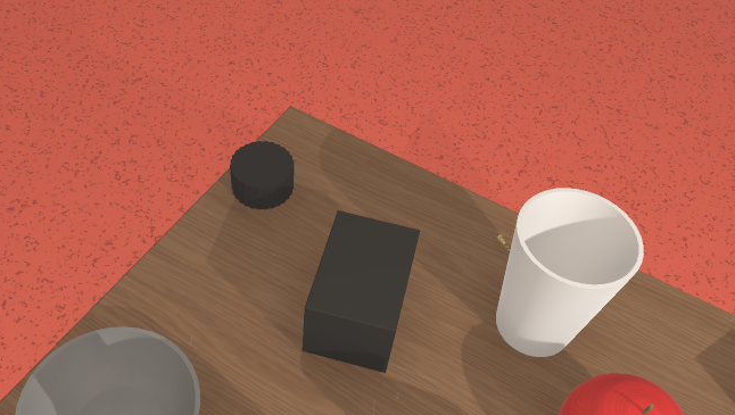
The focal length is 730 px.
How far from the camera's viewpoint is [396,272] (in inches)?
19.61

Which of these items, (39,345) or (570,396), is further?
(39,345)

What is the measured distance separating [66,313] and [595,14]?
1.657 m

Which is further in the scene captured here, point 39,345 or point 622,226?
point 39,345

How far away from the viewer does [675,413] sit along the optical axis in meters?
0.443

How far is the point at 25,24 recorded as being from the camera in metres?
1.915

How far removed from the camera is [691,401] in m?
0.525

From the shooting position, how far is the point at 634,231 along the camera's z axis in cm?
47.6

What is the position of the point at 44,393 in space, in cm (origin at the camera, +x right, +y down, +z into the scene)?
(-20.5, 11.9, 45.5)

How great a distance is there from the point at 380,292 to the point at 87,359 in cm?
19.9

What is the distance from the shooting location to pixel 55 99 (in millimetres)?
1748

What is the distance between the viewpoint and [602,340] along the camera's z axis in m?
0.550

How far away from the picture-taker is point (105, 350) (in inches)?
18.83

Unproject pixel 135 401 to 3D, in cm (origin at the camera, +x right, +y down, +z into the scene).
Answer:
(-15.4, 12.9, 47.9)

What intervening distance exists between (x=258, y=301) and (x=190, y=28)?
5.173 ft

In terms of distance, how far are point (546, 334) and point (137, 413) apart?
279 millimetres
